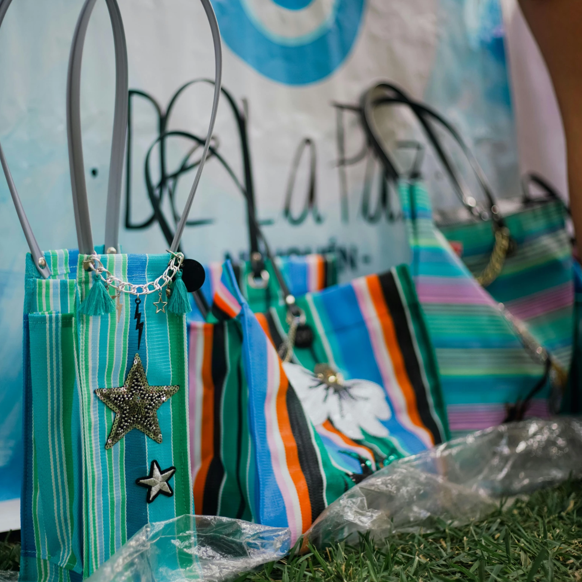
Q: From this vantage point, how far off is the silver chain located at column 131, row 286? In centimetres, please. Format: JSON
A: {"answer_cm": 84.3}
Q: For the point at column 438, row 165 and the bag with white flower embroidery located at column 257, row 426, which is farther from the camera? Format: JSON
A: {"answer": "point at column 438, row 165"}
